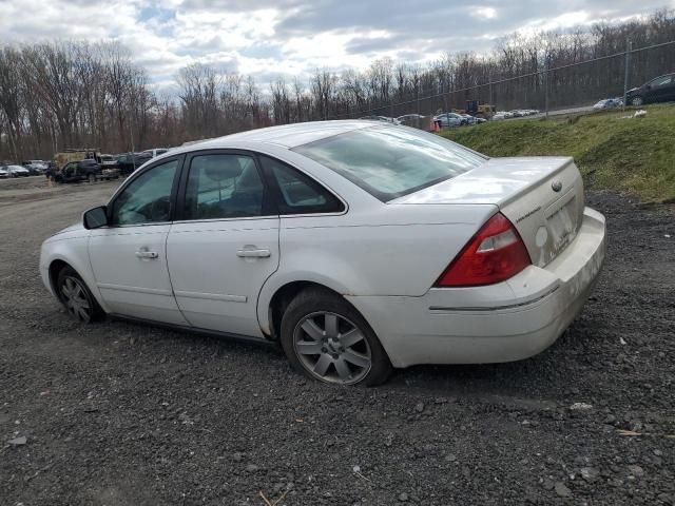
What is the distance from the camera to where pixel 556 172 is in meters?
3.30

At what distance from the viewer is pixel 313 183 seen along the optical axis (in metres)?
3.18

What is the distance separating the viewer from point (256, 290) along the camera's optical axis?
3369mm

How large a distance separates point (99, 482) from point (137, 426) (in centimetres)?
48

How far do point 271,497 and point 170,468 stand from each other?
593 millimetres

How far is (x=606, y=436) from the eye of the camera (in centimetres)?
247

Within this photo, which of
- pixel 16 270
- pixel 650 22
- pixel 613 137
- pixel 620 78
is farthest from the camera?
pixel 650 22

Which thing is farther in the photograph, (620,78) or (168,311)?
(620,78)

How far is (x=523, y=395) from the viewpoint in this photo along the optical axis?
2900 millimetres

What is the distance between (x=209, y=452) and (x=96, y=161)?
4054cm

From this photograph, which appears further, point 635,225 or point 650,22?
point 650,22

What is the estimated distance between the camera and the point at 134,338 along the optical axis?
178 inches

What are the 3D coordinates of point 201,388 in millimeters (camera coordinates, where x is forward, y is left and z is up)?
(3494, 867, -867)

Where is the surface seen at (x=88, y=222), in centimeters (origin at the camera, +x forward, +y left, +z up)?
(446, 204, 25)

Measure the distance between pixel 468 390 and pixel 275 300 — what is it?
125cm

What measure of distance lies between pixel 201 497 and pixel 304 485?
461 mm

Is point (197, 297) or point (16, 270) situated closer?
point (197, 297)

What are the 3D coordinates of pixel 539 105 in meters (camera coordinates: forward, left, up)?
(18.67, -6.90, 5.03)

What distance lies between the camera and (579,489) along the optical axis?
2.18 meters

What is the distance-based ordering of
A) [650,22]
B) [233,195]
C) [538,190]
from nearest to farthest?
[538,190]
[233,195]
[650,22]

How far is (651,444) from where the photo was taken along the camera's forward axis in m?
2.38

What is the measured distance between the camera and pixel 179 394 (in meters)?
3.45

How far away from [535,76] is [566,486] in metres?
18.7
